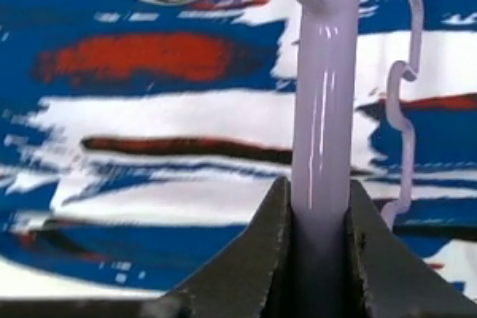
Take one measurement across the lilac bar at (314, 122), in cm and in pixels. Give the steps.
Actual size ≈ 1.1 cm
Edges: (294, 121), (351, 124)
Size in pixels = √((351 − 294)² + (124 − 121)²) = 57 px
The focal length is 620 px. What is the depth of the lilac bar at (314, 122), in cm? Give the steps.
Distance from the camera = focal length × actual size / size in pixels = 620 × 1.1 / 57 = 12.0 cm
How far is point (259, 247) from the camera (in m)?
0.10
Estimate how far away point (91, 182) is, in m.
0.29
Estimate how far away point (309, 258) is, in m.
0.12
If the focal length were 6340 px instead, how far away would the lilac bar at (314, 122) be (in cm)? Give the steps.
Distance from the camera = focal length × actual size / size in pixels = 6340 × 1.1 / 57 = 122.4 cm
